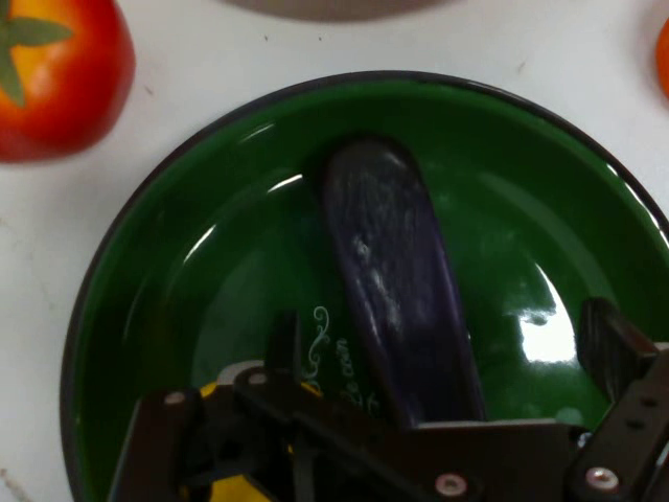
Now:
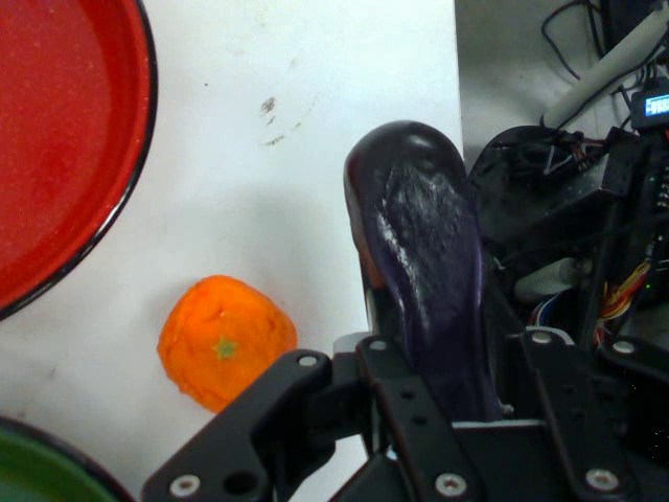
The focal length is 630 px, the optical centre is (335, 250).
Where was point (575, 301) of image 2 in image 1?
out of view
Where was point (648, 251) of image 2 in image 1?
out of view
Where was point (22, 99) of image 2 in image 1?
out of view
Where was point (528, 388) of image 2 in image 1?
on the gripper
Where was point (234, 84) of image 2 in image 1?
out of view
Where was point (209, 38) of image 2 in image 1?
out of view
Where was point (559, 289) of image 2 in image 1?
out of view
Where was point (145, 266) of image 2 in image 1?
out of view
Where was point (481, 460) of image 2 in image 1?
on the gripper
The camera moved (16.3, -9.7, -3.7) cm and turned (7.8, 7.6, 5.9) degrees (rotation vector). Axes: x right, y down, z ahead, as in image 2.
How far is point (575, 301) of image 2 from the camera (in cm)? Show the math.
In image 1: out of view, so can't triangulate
Depth by eye ≈ 65.2 cm
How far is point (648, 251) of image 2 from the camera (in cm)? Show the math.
In image 1: out of view, so can't triangulate
Depth by eye ≈ 60.3 cm
